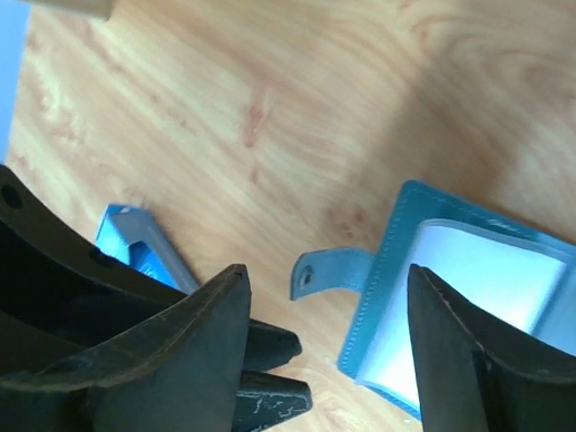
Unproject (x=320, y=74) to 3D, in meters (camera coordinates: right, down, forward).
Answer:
(0.018, -0.075, 0.253)

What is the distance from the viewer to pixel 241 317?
0.465 ft

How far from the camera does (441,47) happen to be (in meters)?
0.207

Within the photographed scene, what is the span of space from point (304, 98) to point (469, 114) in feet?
0.308

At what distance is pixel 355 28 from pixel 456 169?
0.089 meters

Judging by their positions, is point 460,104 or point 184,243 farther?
point 184,243

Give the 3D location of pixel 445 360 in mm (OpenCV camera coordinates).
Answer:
(32, 30, 95)

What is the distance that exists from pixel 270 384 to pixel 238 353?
30 mm

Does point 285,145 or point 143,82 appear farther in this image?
point 143,82

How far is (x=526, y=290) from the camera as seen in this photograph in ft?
0.568

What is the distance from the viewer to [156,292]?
165mm

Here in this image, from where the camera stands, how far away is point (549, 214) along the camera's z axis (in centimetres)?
18.3

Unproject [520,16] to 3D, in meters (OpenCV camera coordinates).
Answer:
(0.094, -0.080, 0.184)

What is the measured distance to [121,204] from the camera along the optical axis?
39.6 cm

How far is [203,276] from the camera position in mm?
334

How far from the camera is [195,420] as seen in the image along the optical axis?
9.5 centimetres

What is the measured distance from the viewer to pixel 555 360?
71 millimetres

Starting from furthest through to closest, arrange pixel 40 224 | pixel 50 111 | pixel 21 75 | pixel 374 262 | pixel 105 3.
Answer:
1. pixel 21 75
2. pixel 50 111
3. pixel 105 3
4. pixel 374 262
5. pixel 40 224

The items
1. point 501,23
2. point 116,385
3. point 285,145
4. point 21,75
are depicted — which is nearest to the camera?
point 116,385

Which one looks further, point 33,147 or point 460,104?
point 33,147

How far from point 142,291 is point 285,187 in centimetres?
13.0

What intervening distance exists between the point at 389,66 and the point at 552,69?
0.241ft

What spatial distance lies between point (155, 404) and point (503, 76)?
18.2 cm
